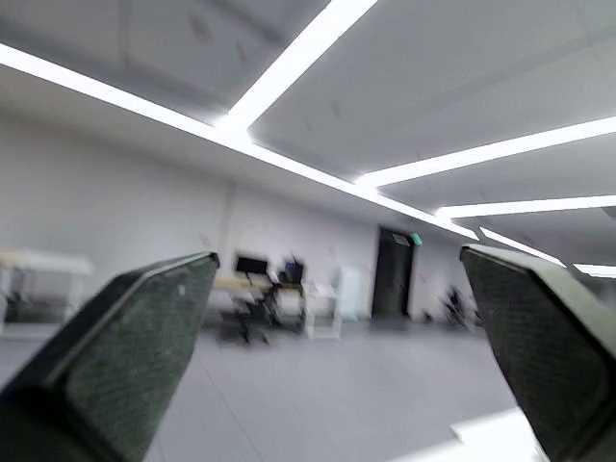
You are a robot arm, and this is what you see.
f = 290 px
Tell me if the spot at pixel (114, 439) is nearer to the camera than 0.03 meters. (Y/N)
N.
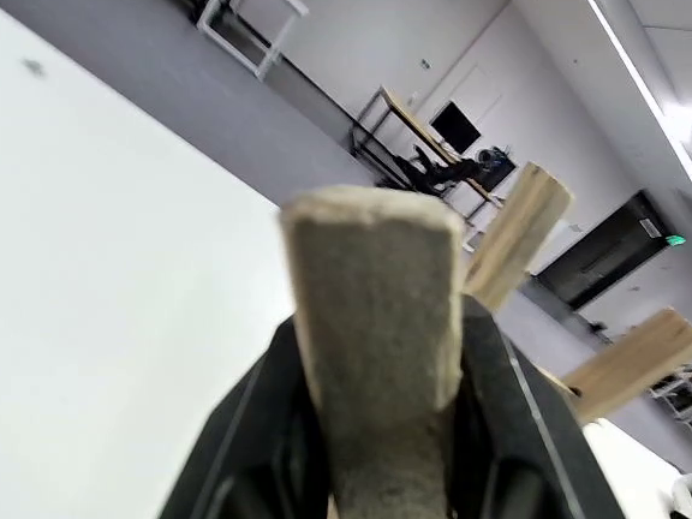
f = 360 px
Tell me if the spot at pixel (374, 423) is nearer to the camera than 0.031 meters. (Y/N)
N.
